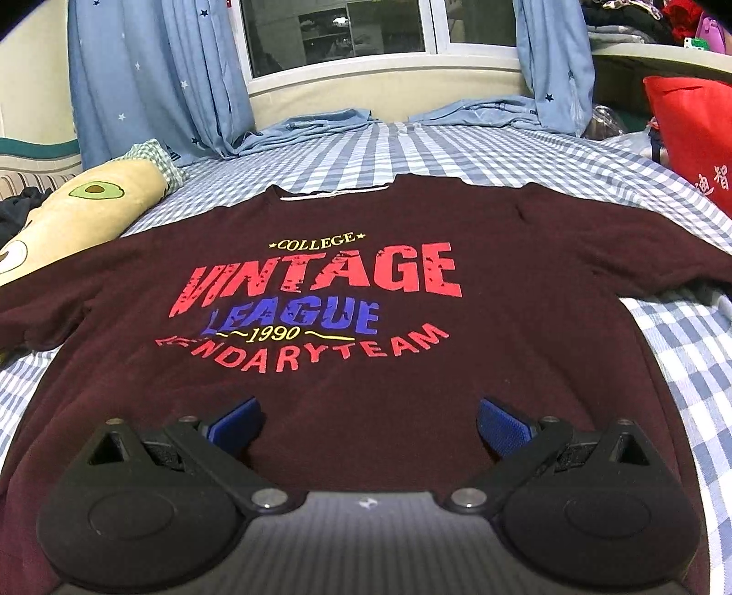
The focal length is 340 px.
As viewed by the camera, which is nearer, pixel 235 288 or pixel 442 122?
pixel 235 288

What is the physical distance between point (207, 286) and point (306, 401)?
0.216 metres

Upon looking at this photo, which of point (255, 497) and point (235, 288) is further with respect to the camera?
point (235, 288)

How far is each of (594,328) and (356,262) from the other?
0.211 metres

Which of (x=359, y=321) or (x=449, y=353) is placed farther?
(x=359, y=321)

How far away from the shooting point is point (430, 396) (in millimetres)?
174

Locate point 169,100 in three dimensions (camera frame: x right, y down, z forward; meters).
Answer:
(-0.843, -0.914, 1.026)

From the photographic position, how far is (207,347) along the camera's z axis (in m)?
0.230

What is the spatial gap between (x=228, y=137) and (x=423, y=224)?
3.677 ft

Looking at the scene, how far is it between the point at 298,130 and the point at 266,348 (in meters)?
1.177

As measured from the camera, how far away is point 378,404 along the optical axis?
17.3 centimetres

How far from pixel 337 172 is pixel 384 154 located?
0.162m

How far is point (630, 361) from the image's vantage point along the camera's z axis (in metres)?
0.153

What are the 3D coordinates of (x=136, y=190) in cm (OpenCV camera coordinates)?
(-59.4, -32.2, 67.0)

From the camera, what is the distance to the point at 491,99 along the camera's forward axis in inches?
40.54

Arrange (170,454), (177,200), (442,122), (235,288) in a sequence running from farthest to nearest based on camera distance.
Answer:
(442,122)
(177,200)
(235,288)
(170,454)

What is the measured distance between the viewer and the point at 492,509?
0.055m

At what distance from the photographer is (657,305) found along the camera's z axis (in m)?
0.209

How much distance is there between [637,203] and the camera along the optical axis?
0.374 meters

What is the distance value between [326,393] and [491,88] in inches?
56.88

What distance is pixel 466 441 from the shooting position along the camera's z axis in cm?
14.8

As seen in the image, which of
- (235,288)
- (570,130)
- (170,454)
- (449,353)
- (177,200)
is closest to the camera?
(170,454)

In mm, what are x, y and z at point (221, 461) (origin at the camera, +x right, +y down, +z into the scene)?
(-36, 35, 71)
